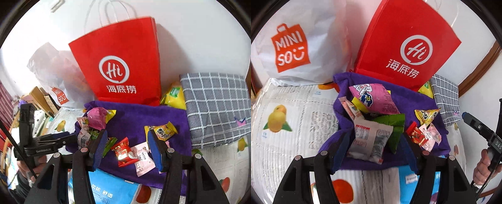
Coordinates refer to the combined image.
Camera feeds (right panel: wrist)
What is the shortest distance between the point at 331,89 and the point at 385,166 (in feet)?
0.673

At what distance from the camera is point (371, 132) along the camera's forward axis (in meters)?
0.152

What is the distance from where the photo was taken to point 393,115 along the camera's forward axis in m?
0.169

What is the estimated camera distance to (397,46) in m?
0.172

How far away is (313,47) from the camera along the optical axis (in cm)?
11.1

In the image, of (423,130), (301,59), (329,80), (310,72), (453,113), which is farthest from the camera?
(453,113)

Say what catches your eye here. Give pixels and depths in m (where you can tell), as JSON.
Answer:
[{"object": "yellow packet", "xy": [426, 115], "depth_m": 0.259}, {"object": "red packet", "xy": [416, 135], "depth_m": 0.206}, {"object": "white Miniso bag", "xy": [290, 47]}, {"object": "purple cloth", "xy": [415, 100], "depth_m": 0.305}, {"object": "red paper bag", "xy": [401, 42], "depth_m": 0.162}, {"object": "green packet", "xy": [392, 121], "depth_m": 0.167}]

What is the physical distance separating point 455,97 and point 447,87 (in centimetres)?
13.1

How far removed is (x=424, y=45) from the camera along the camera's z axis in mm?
162

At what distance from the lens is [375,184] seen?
14.4 centimetres

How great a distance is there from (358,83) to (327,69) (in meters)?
0.084

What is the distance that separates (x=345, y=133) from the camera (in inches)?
4.24

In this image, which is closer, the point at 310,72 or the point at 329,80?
the point at 310,72

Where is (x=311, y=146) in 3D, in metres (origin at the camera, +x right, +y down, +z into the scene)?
(-0.113, 0.067, 0.136)

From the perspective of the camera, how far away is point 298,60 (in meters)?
0.119

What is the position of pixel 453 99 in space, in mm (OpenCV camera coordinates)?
(457, -53, 420)

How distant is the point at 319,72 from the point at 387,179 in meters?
0.247

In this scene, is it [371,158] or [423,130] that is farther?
[423,130]
